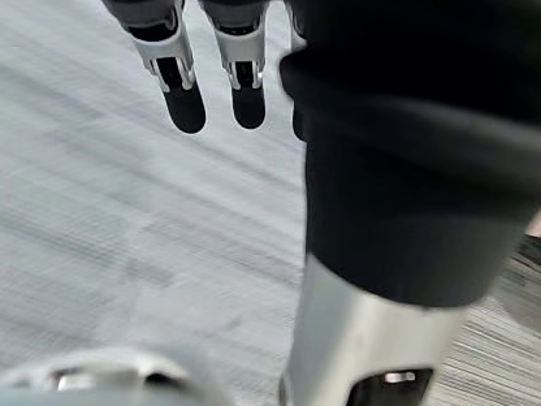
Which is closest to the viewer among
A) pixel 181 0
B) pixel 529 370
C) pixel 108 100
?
pixel 181 0

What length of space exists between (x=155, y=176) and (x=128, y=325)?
0.679 ft

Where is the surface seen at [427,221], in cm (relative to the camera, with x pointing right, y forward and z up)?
(2.3, 5.6, -0.3)

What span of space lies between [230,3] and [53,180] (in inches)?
19.97

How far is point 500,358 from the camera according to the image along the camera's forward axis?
879mm

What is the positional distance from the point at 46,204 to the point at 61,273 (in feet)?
0.29

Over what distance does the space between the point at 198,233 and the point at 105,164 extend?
0.519 ft

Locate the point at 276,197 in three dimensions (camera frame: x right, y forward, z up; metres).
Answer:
(0.010, 0.647, 0.009)

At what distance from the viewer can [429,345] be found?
0.07m

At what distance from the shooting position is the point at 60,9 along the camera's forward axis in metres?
0.58

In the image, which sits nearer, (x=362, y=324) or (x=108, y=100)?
(x=362, y=324)

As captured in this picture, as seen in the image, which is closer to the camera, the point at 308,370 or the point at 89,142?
the point at 308,370

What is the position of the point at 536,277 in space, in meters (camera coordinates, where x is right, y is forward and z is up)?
(0.714, 1.052, -0.201)

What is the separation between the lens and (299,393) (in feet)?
0.25

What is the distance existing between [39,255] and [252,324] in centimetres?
29.2

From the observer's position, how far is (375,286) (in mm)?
62

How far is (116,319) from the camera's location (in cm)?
49.4

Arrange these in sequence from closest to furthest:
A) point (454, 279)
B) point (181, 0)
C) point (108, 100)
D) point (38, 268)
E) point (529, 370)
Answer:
point (454, 279) < point (181, 0) < point (38, 268) < point (108, 100) < point (529, 370)

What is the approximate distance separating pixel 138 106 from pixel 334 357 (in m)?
0.59

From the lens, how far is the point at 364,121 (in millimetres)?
53

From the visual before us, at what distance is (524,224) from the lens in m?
0.06

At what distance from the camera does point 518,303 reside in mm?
976

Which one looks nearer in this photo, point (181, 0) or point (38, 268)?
point (181, 0)
